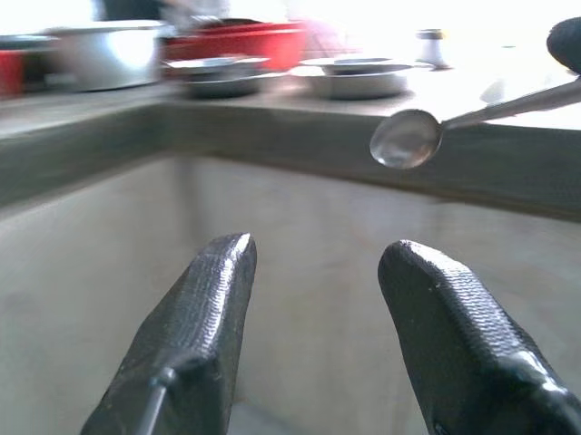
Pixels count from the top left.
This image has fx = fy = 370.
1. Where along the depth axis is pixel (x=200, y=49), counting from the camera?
Pixel (x=200, y=49) is at a depth of 86.5 cm.
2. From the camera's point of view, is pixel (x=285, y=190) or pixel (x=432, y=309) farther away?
Out of pixel (x=432, y=309) and pixel (x=285, y=190), the one further from the camera is pixel (x=285, y=190).
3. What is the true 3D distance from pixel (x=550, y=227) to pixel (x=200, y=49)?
The estimated distance from pixel (x=200, y=49) to pixel (x=550, y=227) is 79.6 cm.
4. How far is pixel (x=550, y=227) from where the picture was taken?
Along the camera's viewing axis, pixel (x=550, y=227) is 38.7 cm out.
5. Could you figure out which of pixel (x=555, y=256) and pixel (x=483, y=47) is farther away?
For pixel (x=555, y=256) versus pixel (x=483, y=47), the deeper object is pixel (x=483, y=47).
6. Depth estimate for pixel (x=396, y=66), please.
The picture puts pixel (x=396, y=66) at a depth of 51.9 cm.
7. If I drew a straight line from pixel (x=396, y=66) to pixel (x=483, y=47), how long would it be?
Measured in 3D, the distance from pixel (x=396, y=66) to pixel (x=483, y=47) is 43.0 cm.
